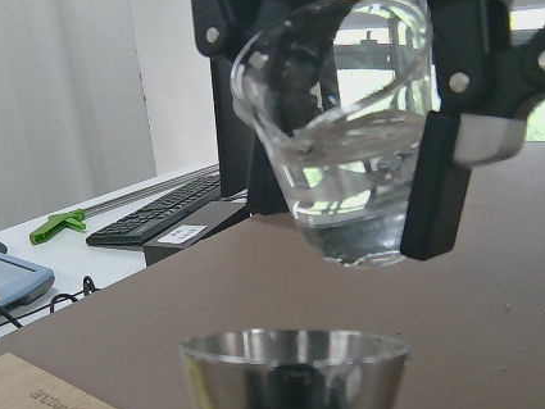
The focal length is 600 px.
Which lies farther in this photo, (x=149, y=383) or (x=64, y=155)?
(x=64, y=155)

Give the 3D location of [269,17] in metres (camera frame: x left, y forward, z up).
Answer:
(0.001, 0.181, 0.055)

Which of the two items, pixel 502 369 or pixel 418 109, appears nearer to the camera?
pixel 418 109

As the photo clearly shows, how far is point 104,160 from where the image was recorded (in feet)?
8.143

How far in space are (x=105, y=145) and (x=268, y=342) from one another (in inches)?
95.66

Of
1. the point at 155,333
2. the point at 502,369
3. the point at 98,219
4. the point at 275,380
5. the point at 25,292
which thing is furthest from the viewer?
the point at 98,219

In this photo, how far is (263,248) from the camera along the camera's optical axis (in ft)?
2.543

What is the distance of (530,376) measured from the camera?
462 millimetres

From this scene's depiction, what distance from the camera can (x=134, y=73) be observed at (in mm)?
2279

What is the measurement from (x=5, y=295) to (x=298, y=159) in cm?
82.7

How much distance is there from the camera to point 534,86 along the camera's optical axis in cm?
14.3

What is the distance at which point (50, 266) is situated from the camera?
1049mm

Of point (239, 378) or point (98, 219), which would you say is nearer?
point (239, 378)

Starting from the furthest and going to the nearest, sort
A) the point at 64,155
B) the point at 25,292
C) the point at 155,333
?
the point at 64,155 > the point at 25,292 > the point at 155,333

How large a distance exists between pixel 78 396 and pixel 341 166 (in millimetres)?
371

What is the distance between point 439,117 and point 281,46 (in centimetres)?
4.5

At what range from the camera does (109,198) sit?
1489mm

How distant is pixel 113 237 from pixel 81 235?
0.134m

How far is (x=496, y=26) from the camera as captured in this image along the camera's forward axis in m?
0.152

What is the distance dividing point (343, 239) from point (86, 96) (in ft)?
7.935

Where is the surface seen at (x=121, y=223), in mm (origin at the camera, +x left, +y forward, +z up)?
(302, 1175, -38)

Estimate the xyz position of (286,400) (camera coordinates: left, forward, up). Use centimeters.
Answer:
(-0.2, 9.5, -3.2)

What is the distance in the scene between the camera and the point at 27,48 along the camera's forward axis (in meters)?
2.452
